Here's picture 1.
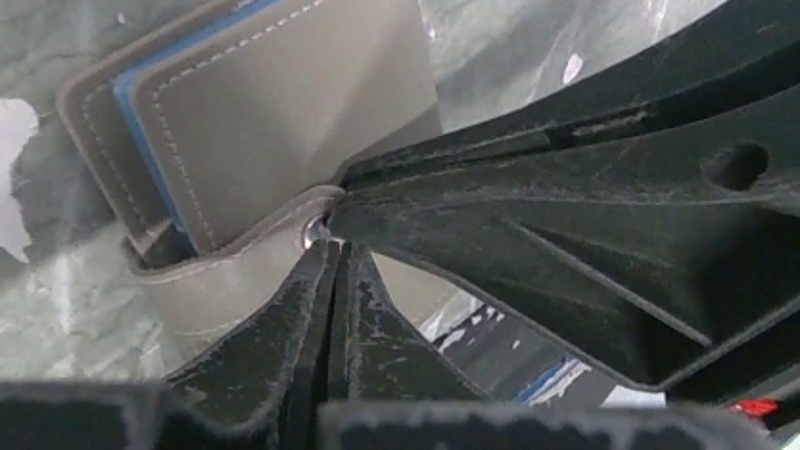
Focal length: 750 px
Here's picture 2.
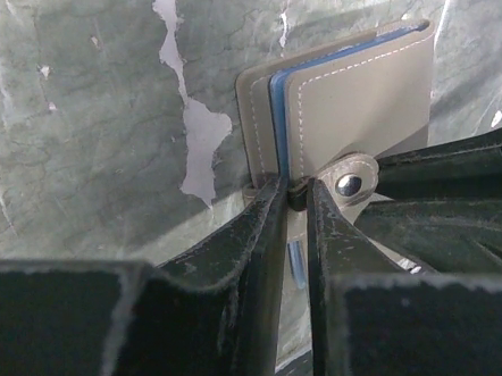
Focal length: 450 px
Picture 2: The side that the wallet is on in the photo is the right.
